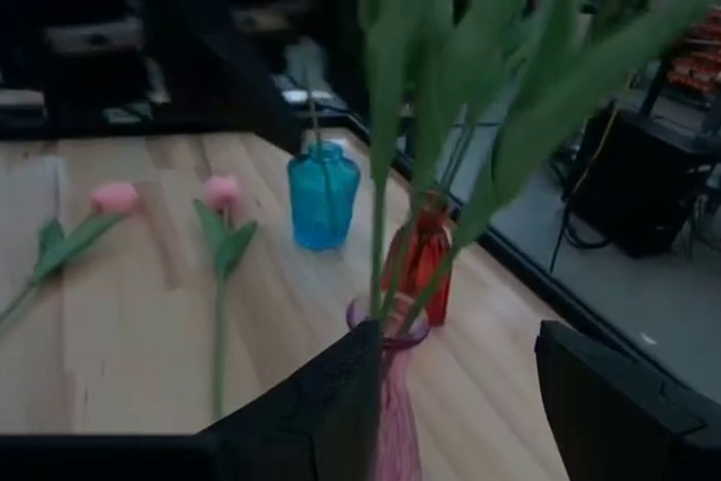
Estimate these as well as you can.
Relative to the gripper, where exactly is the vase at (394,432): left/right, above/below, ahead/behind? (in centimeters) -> 2.7 to the left, then 15.4 down, then 14.4 forward
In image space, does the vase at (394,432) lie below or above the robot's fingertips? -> below
